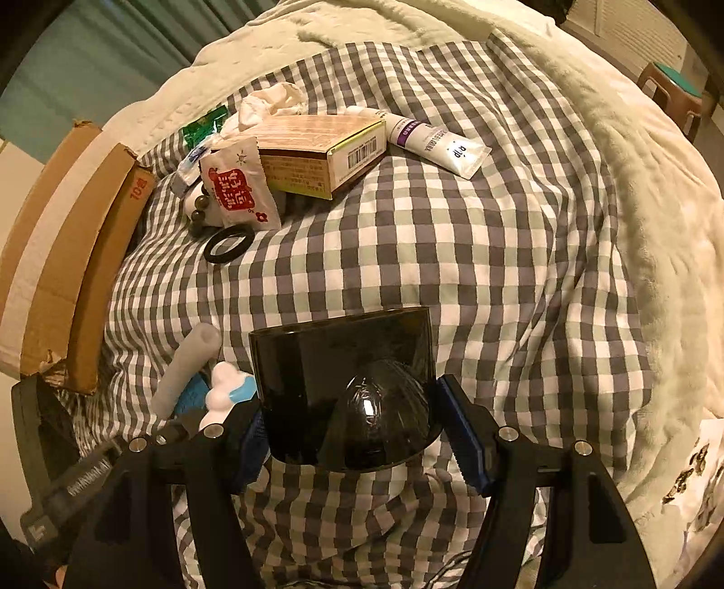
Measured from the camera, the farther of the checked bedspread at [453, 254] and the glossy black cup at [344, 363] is the checked bedspread.
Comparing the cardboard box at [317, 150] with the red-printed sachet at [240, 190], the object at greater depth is the red-printed sachet.
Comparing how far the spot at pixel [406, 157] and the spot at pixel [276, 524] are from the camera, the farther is the spot at pixel [406, 157].
